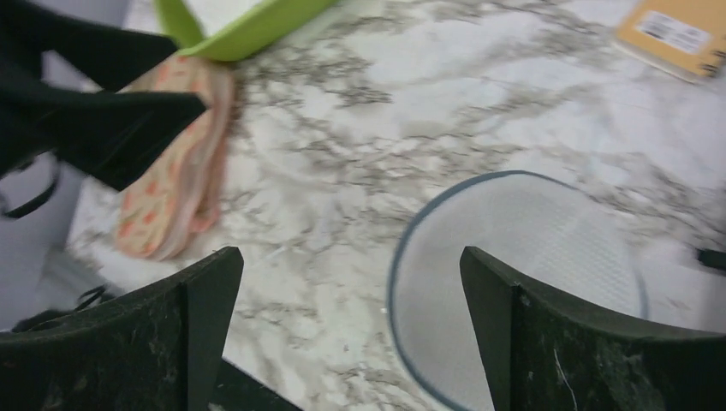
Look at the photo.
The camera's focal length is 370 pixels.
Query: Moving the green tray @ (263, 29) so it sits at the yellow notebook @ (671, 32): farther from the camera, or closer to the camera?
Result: Closer
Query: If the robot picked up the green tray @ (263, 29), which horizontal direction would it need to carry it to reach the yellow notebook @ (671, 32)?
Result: Right
